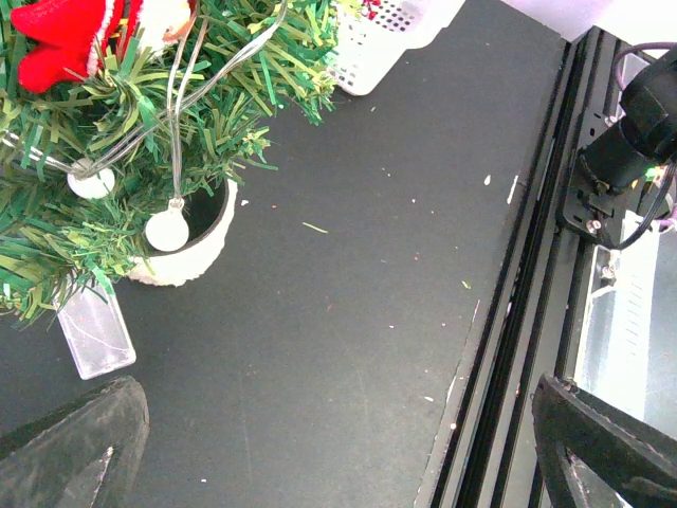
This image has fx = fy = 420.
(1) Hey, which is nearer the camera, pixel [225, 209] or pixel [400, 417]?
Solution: pixel [225, 209]
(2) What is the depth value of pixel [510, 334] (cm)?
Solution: 37.2 cm
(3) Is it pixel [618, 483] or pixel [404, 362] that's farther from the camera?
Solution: pixel [404, 362]
